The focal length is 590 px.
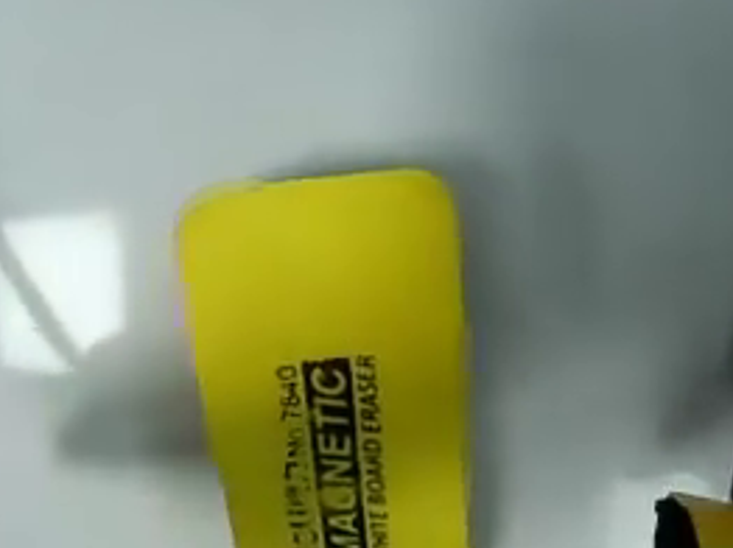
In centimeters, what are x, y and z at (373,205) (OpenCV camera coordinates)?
(0.1, -1.2, 10.2)

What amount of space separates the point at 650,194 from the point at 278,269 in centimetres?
9.2

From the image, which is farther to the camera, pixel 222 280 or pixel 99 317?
pixel 99 317

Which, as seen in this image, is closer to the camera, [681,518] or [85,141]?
[681,518]

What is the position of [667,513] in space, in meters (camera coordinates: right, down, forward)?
(0.054, 0.042, 0.089)

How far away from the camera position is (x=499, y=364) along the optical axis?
5.32 inches

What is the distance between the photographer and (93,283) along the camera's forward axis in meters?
0.125

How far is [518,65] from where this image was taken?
12.5cm

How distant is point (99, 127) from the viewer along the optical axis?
12.0cm

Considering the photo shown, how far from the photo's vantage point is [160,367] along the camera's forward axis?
12.9 centimetres

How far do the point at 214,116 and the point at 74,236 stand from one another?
0.140 ft

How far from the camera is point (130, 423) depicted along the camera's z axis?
0.429 feet

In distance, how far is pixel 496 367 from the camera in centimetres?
13.5

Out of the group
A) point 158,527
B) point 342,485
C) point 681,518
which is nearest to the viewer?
point 681,518

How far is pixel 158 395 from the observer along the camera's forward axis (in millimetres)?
130

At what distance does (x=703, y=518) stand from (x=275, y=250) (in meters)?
0.087
